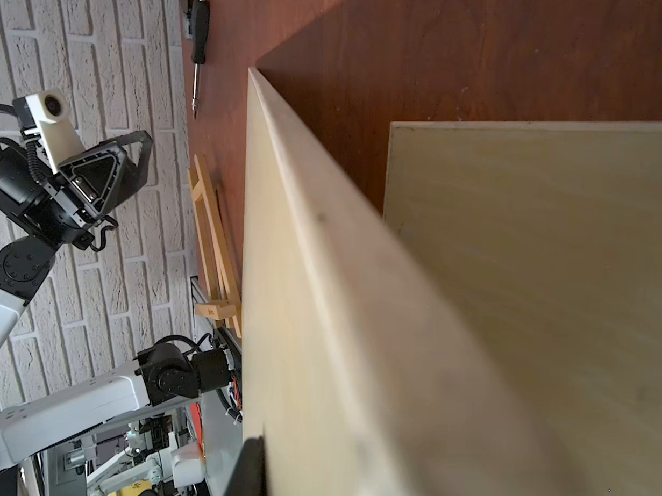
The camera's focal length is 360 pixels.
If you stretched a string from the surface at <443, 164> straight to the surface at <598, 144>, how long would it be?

About 7.2 cm apart.

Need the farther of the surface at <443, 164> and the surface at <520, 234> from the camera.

The surface at <443, 164> is more distant.

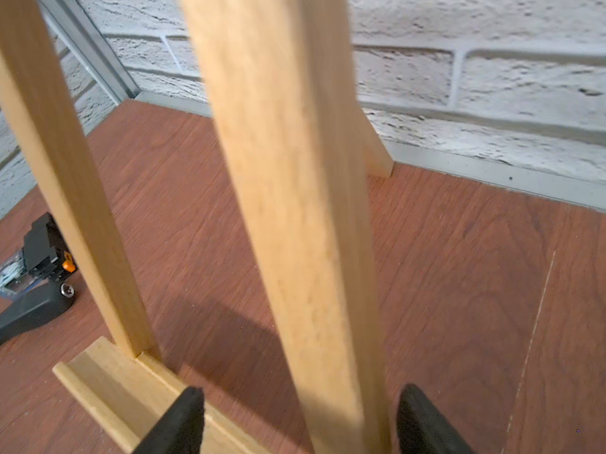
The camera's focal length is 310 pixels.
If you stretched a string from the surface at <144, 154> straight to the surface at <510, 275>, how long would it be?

About 37.7 cm apart.

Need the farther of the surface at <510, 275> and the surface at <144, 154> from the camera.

The surface at <144, 154> is more distant.

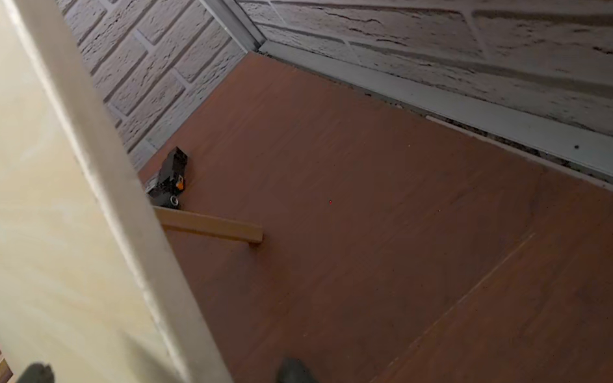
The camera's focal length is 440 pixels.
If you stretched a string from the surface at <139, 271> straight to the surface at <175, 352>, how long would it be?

About 1.5 cm apart.

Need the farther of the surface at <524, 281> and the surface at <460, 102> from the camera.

The surface at <460, 102> is more distant.

